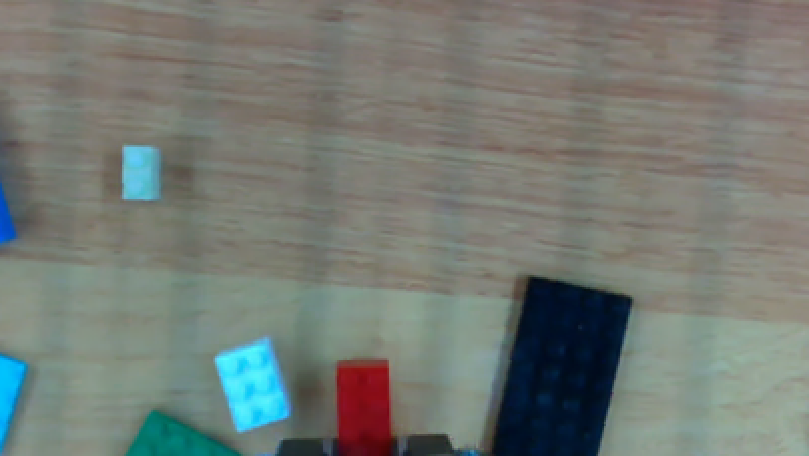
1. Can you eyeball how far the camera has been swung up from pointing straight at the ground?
about 5 degrees
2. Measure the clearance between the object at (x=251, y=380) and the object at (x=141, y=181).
about 50 mm
